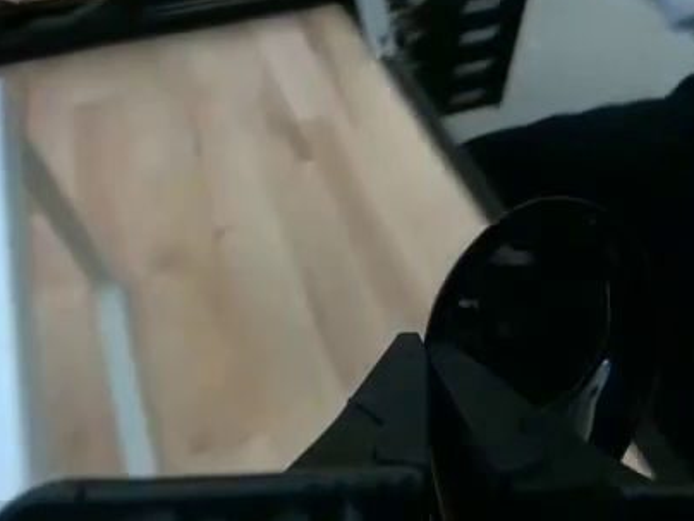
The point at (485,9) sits 0.639 m from the camera.
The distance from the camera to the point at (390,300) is 0.363 m.
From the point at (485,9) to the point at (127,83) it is 0.402 m.
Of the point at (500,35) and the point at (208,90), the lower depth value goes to the point at (208,90).
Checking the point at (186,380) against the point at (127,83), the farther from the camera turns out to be the point at (127,83).
